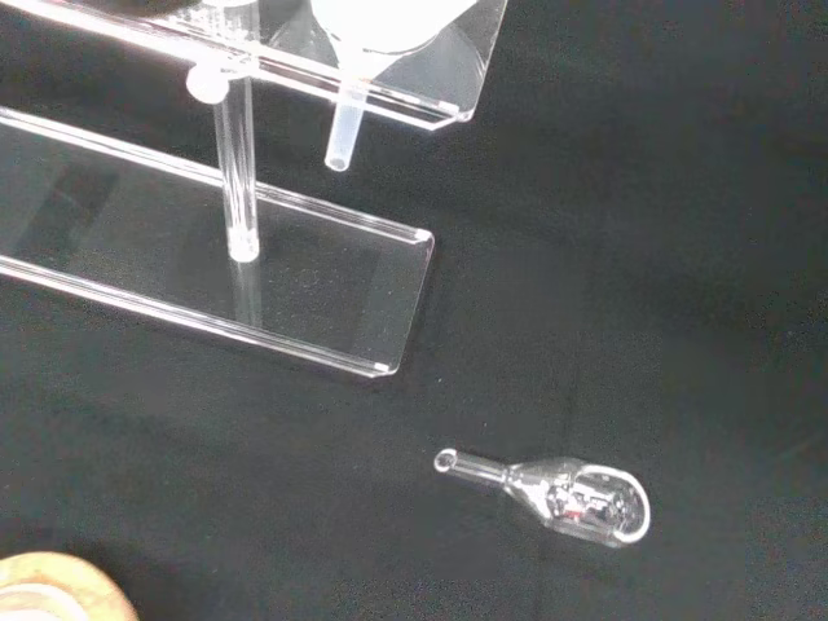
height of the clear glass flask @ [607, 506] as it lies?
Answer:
0.016 m
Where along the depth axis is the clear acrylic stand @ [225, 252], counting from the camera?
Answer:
0.438 m
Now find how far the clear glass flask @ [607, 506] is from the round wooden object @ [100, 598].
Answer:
0.233 m
